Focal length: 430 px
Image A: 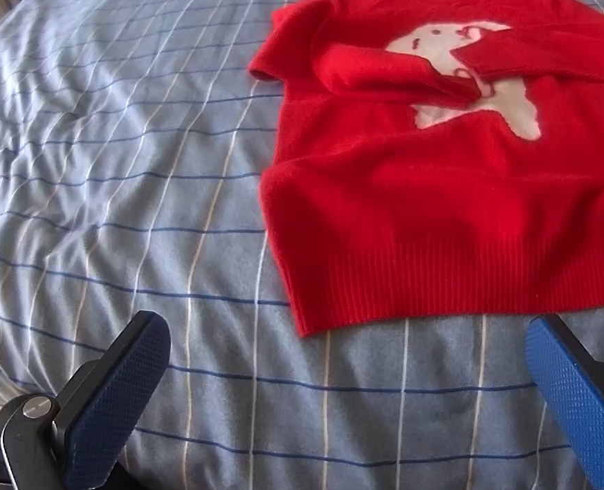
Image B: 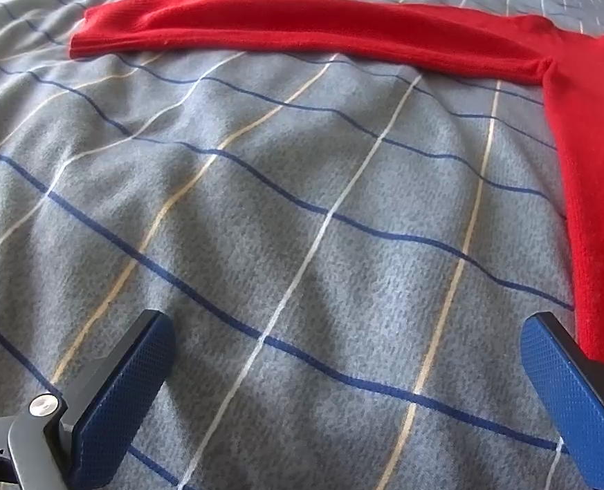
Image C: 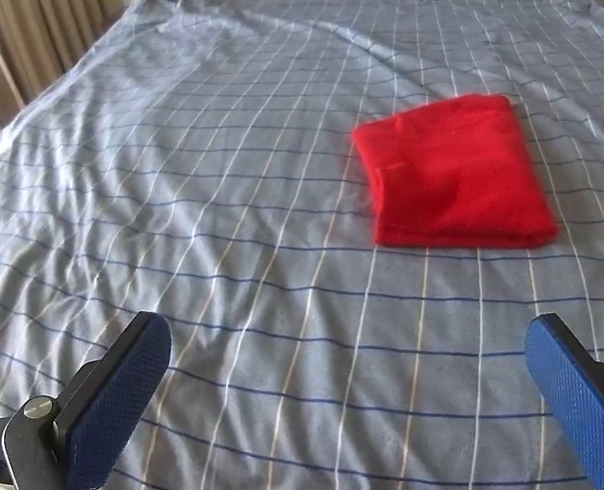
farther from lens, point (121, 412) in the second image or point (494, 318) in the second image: Point (494, 318) in the second image
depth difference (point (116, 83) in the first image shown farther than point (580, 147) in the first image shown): 16.3 centimeters
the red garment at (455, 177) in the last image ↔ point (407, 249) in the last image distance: 8.7 centimeters
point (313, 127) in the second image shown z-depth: 16.9 centimeters
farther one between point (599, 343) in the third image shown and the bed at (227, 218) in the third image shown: The bed at (227, 218) in the third image shown
